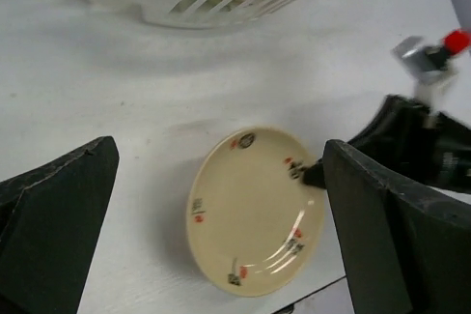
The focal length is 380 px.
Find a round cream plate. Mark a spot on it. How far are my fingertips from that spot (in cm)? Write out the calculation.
Where the fingertips would meet: pixel (218, 146), depth ≈ 14.9 cm
Round cream plate: pixel (255, 220), depth ≈ 37.3 cm
Ahead = object depth - fingertip depth = 37.3 - 14.9 = 22.4 cm
Right of the fingertips ≈ 2.8 cm
Down from the fingertips ≈ 9.8 cm
Straight-line distance = √(ahead² + right² + down²) = √(22.4² + 2.8² + 9.8²) = 24.6 cm
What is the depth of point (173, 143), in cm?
38.9
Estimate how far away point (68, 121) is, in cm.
34.6
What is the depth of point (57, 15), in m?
0.363
